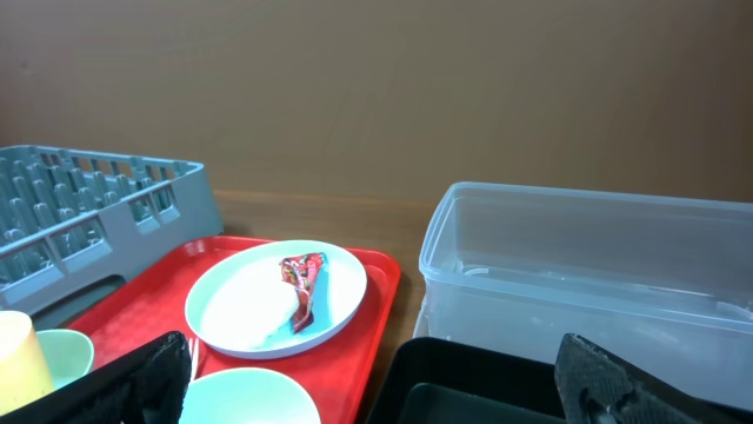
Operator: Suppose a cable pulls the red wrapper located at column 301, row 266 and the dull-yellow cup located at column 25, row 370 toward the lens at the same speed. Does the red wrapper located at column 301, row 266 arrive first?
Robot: no
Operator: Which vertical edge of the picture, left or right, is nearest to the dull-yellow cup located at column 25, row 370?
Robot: left
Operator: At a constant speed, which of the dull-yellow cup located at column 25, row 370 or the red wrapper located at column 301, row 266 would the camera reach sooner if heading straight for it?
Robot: the dull-yellow cup
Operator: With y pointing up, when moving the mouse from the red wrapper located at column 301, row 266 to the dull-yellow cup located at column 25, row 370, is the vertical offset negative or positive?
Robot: negative
